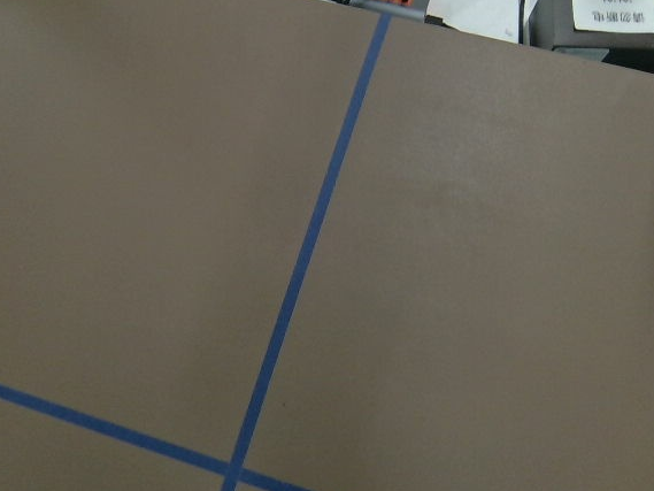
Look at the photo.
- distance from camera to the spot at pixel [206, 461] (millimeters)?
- 394 mm
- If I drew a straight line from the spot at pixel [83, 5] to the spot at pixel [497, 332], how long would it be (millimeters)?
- 462 mm
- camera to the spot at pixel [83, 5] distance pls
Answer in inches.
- 19.1 in
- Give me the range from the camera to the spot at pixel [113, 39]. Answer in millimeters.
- 476 mm
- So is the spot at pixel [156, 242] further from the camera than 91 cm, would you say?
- No
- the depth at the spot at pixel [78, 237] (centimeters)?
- 43.7 cm
